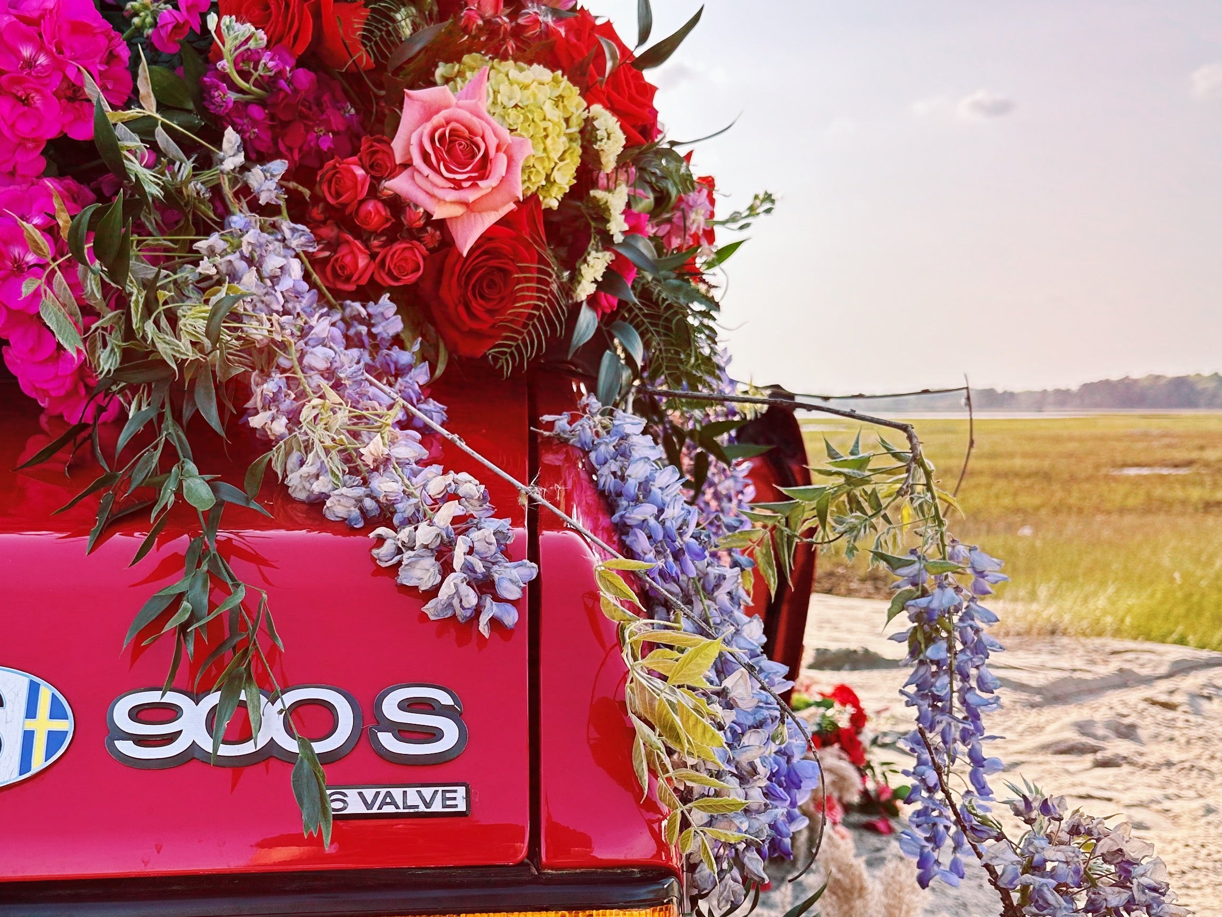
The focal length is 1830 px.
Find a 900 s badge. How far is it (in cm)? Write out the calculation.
Pixel: (285, 715)
Edge pixels: (106, 731), (464, 723)
Size in pixels = sqrt((464 - 106)**2 + (731 - 723)**2) = 358 px
Real size ~ 18.2 cm
Depth = focal length * real size / size in pixels = 1830 * 18.2 / 358 = 93.0 cm
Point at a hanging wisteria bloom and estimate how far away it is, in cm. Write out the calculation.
Pixel: (719, 615)
Edge pixels: (621, 415), (787, 857)
Size in pixels = sqrt((787 - 621)**2 + (857 - 415)**2) = 472 px
Real size ~ 28.4 cm
Depth = focal length * real size / size in pixels = 1830 * 28.4 / 472 = 110.1 cm
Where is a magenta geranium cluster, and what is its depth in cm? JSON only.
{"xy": [17, 279], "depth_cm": 107.0}
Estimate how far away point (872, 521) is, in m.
1.297
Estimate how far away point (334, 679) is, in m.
0.944
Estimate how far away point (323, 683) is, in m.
0.943
